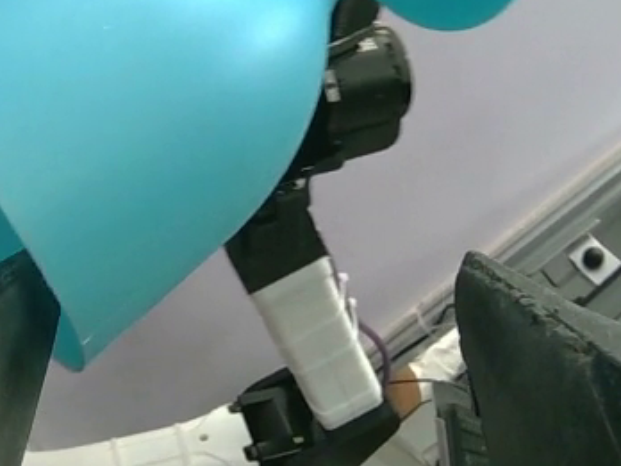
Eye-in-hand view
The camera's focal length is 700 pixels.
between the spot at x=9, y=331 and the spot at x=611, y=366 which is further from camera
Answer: the spot at x=9, y=331
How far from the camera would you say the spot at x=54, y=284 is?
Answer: around 4.5in
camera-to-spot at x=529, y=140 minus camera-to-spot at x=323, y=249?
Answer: around 12.9in
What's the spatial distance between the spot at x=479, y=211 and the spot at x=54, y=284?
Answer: around 28.5in
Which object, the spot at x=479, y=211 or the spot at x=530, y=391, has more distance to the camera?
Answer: the spot at x=479, y=211
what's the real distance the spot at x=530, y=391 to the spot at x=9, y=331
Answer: around 3.4in
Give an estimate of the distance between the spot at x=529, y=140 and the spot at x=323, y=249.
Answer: around 16.4in
